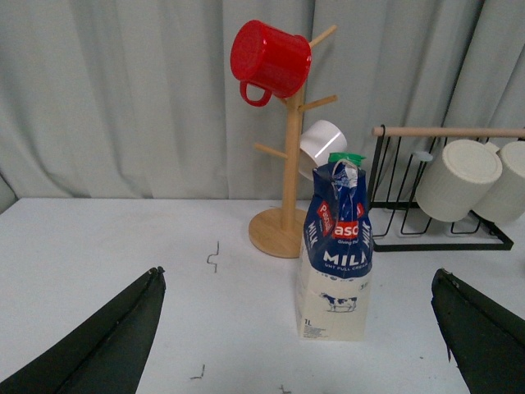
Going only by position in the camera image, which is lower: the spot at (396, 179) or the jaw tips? the jaw tips
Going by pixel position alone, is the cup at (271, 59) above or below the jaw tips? above
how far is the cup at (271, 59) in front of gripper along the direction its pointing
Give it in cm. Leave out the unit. 29.7
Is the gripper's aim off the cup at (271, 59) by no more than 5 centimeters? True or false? true
